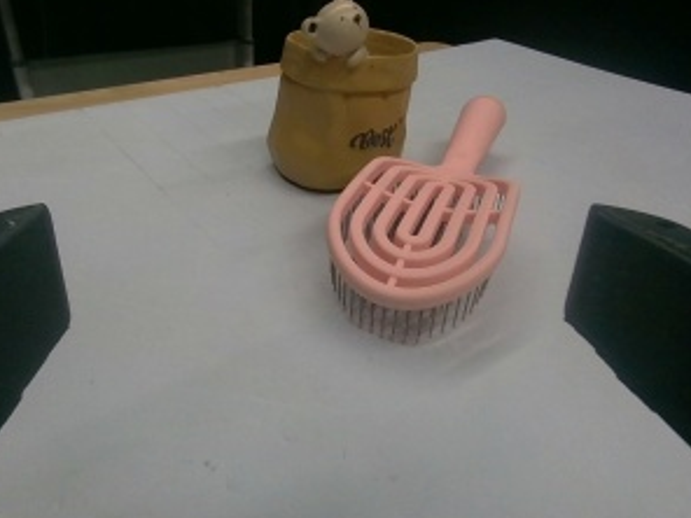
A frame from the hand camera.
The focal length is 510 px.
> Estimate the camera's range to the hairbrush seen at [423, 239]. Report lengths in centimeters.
About 21.2 cm
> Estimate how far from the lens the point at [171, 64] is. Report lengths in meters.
About 1.678 m
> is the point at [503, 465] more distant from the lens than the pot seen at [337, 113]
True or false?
False
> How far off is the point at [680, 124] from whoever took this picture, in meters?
About 0.465 m
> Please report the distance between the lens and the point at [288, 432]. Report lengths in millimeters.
About 167 mm
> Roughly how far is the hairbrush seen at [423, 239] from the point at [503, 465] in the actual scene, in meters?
About 0.088 m
